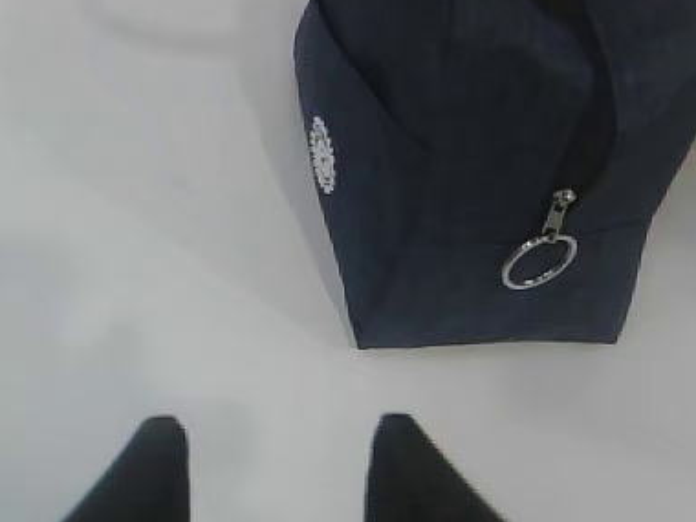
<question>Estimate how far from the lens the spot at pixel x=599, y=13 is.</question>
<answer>around 318 millimetres</answer>
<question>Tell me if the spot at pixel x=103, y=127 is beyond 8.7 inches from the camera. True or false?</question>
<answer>true</answer>
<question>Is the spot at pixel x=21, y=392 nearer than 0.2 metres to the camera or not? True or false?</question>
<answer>false</answer>
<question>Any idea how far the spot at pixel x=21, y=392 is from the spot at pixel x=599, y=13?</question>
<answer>around 282 millimetres</answer>
